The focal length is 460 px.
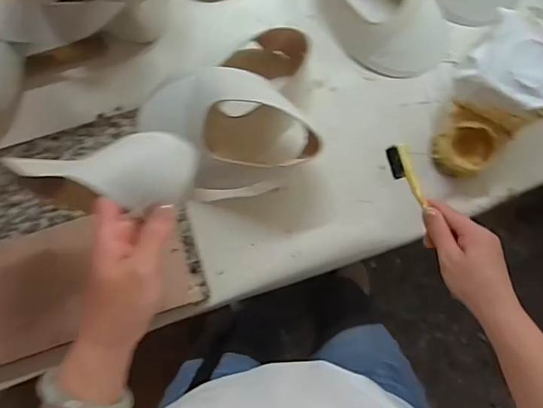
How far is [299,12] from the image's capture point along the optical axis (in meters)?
0.681

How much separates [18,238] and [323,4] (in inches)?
20.98

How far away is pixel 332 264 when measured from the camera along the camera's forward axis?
688 mm

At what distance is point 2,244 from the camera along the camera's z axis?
2.060 ft

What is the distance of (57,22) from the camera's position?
57.6 cm

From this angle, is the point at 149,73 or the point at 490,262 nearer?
the point at 490,262

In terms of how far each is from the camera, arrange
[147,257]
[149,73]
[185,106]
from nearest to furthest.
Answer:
[147,257] → [185,106] → [149,73]

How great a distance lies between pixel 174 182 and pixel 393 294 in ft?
3.740

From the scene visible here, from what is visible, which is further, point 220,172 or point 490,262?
point 220,172

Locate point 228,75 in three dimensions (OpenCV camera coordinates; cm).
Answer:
(-5.7, -17.0, 58.7)

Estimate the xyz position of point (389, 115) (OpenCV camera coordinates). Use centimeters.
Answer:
(17.7, -13.4, 67.6)

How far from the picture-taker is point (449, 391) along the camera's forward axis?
1.375 metres

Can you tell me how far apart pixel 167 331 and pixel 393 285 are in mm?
738

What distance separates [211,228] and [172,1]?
34.3 centimetres

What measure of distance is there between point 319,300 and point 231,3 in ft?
2.948

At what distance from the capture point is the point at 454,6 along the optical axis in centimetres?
69.5

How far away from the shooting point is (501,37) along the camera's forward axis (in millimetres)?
565

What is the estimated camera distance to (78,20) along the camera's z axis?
575 mm

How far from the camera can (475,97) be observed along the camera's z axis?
0.577m

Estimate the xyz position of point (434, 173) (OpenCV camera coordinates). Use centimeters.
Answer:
(23.7, -4.7, 66.6)

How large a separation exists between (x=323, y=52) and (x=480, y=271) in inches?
15.05

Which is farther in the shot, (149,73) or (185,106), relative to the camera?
(149,73)

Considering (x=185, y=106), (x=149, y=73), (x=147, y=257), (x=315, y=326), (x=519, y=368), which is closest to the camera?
(x=147, y=257)
